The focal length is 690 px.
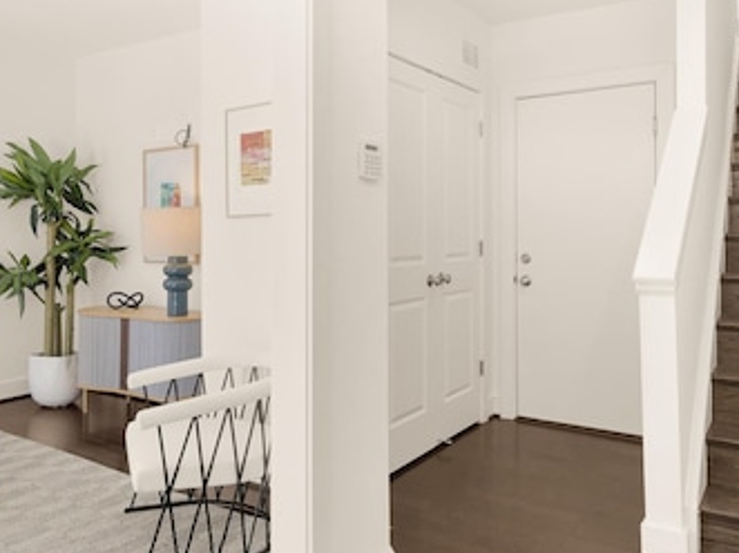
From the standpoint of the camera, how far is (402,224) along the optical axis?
359 centimetres

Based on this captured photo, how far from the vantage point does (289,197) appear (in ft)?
6.46

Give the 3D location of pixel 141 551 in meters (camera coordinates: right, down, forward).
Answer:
(-0.86, 1.03, 2.61)

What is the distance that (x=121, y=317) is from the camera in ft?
14.8

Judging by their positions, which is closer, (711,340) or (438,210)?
(711,340)

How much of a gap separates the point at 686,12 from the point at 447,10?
1235 millimetres

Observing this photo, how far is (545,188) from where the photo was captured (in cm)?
437

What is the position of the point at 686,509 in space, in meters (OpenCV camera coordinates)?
(1.15, 0.85, 2.64)

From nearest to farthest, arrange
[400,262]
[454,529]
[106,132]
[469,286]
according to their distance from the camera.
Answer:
[454,529], [400,262], [469,286], [106,132]

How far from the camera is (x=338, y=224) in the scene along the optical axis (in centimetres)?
207

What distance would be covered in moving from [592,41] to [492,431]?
242cm

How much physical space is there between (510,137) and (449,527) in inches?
98.9

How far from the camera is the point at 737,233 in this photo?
3592 millimetres

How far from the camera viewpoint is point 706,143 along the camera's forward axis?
3.18 metres

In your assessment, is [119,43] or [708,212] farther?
[119,43]

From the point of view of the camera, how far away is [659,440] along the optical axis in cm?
264

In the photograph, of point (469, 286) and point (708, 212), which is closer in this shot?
point (708, 212)

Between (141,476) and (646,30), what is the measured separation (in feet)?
11.7

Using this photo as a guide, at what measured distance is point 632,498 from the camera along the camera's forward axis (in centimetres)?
325

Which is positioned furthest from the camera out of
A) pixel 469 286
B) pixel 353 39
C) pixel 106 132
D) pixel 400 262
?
pixel 106 132

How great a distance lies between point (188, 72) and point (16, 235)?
5.84ft

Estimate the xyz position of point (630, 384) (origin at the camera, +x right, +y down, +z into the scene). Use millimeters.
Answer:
(1519, 627, 4172)

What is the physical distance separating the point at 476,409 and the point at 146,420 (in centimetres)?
264
